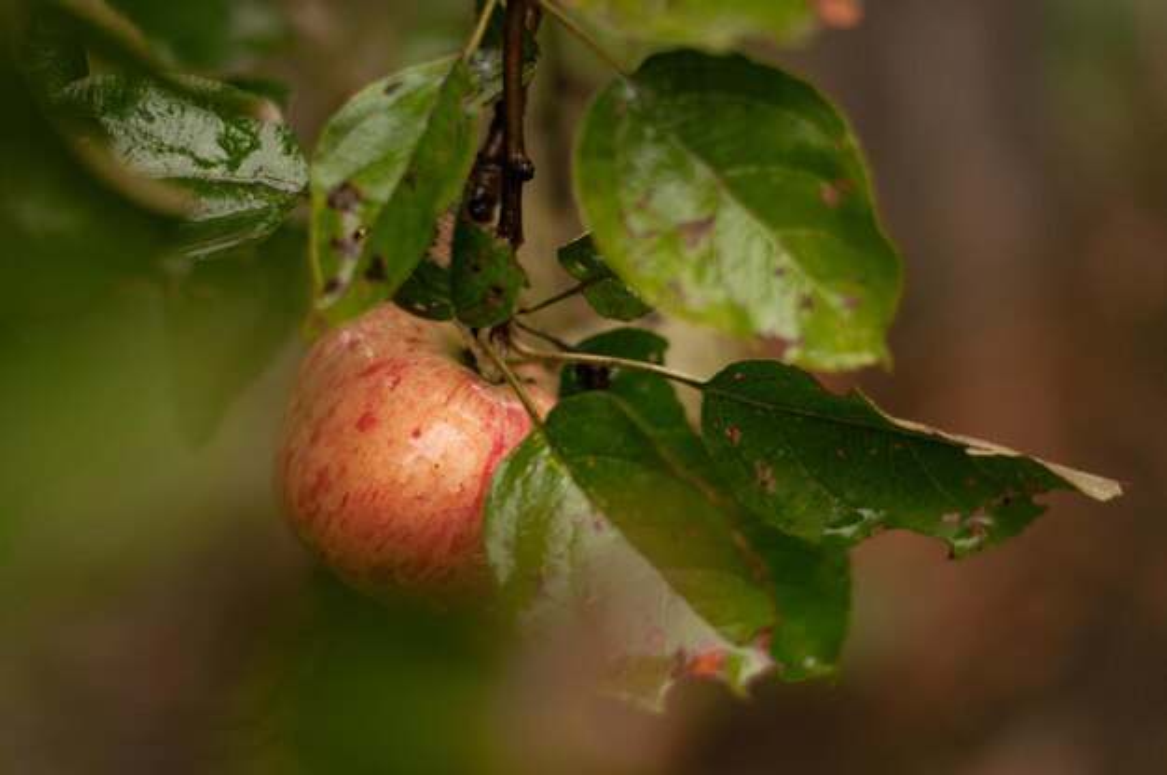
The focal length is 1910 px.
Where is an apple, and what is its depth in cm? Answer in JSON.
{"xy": [398, 453], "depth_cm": 42.1}
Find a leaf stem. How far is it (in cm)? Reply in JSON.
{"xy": [608, 364], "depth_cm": 43.4}
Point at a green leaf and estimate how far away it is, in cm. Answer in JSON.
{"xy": [865, 466], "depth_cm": 40.6}
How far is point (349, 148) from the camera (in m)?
0.365
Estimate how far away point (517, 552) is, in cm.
38.7
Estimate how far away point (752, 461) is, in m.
0.413
